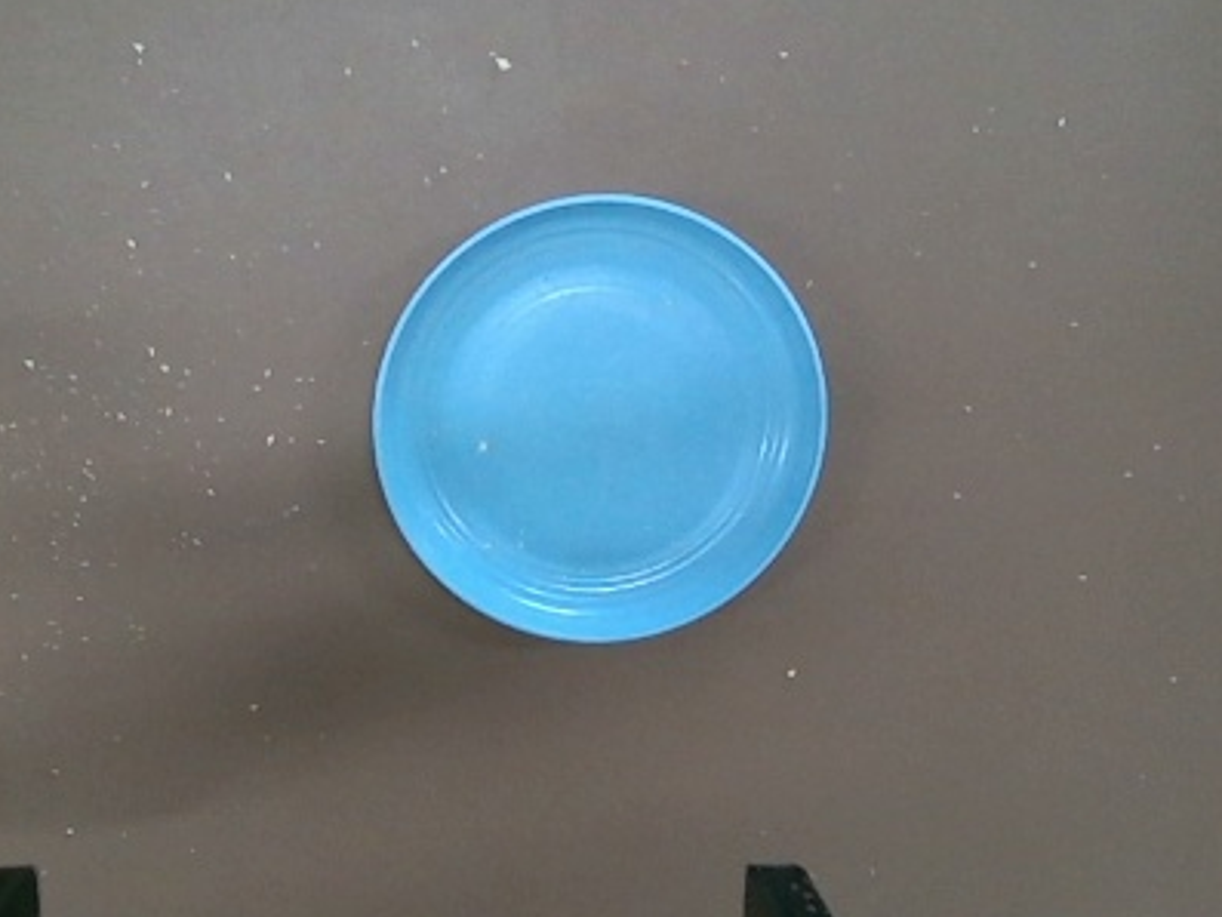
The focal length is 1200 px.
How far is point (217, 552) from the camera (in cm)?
54.5
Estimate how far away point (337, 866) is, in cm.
57.5
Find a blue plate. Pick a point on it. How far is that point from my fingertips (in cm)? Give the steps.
Where the fingertips would meet: pixel (397, 891), depth ≈ 16.4 cm
Blue plate: pixel (601, 380), depth ≈ 53.1 cm
Ahead = object depth - fingertip depth = 53.1 - 16.4 = 36.7 cm
Right of the fingertips ≈ 6.8 cm
Down from the fingertips ≈ -8.9 cm
Straight-line distance = sqrt(ahead^2 + right^2 + down^2) = sqrt(36.7^2 + 6.8^2 + (-8.9)^2) = 38.4 cm
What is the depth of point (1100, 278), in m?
0.54
